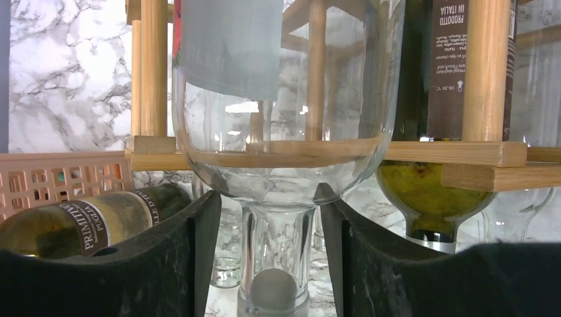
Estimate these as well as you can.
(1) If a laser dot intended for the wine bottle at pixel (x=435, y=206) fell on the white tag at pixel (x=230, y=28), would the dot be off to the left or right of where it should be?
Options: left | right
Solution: left
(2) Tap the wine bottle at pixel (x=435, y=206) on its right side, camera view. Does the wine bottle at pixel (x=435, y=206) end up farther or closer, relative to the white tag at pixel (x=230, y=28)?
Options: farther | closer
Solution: closer
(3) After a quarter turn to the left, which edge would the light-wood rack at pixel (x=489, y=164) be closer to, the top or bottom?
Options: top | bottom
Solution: top
